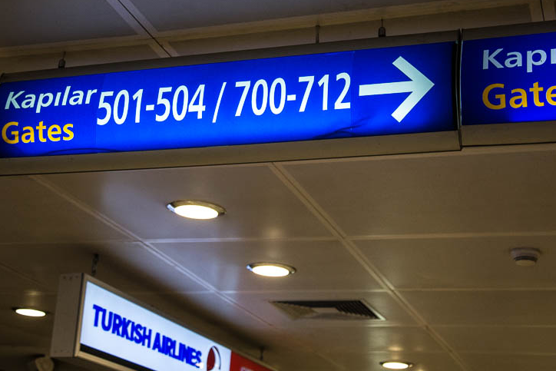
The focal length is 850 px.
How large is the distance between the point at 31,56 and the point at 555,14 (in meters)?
1.80

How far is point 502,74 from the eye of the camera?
2.12 m

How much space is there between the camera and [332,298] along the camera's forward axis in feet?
18.7

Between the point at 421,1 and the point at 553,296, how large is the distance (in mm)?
3125

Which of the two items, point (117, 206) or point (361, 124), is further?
point (117, 206)

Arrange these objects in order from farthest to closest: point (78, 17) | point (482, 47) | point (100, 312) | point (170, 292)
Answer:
1. point (170, 292)
2. point (100, 312)
3. point (78, 17)
4. point (482, 47)

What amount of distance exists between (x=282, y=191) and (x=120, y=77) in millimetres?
1474

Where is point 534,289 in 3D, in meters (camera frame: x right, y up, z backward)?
(1.53, -0.61, -5.12)

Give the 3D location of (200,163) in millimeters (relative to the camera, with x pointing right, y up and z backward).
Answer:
(-212, 59, -2339)

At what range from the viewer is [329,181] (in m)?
3.74

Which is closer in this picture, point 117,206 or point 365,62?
point 365,62

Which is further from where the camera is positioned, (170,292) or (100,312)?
(170,292)

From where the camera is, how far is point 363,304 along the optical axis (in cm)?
579

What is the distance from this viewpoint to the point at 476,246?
4.47 meters

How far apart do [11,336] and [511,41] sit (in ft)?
21.4

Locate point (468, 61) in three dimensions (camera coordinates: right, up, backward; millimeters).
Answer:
(485, 315, -2171)

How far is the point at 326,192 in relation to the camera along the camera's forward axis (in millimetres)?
3870

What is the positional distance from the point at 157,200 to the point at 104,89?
1.62m

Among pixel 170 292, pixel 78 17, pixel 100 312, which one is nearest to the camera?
pixel 78 17

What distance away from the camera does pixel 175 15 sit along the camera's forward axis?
9.12 ft

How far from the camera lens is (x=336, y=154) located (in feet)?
7.16

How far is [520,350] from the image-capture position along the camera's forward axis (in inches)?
265

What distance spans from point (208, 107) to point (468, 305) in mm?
3626
